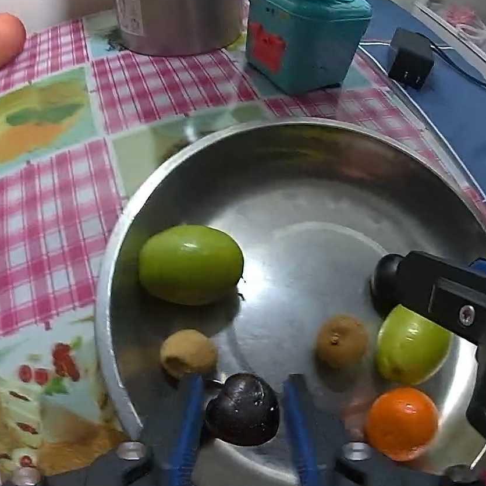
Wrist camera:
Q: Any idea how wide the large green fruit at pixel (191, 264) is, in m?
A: Best guess: 0.051 m.
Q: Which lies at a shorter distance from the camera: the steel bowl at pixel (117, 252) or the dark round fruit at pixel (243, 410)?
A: The dark round fruit, it seems.
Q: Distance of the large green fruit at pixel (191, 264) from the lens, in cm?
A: The large green fruit at pixel (191, 264) sits about 16.3 cm away.
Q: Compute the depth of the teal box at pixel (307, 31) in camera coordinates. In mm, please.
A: 201 mm.
